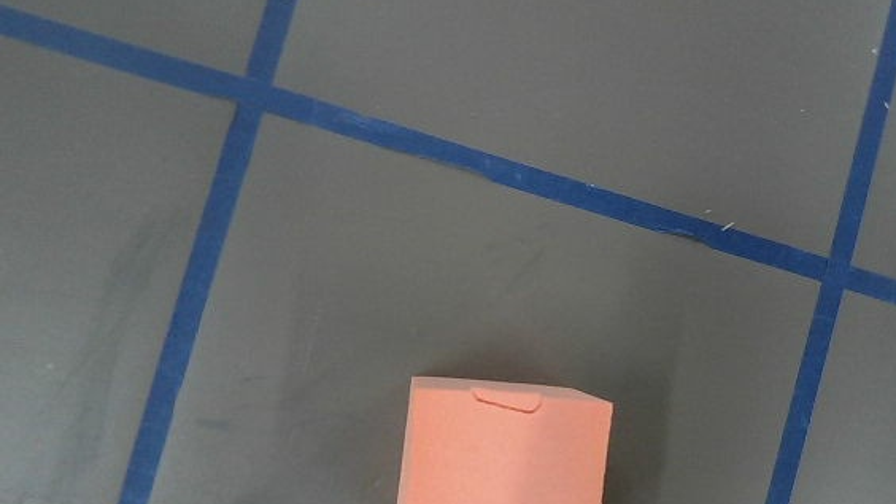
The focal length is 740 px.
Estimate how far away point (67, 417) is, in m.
0.260
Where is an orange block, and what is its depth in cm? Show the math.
Position in the image: (502, 457)
Opposite edges: (401, 479), (600, 500)
Apparent size = √((600 − 401)² + (500 − 479)²) = 200 px
Actual size ≈ 6.1 cm
Depth = focal length × actual size ÷ apparent size = 740 × 6.1 ÷ 200 = 22.6 cm
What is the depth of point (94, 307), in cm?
26.1
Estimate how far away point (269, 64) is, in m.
0.267
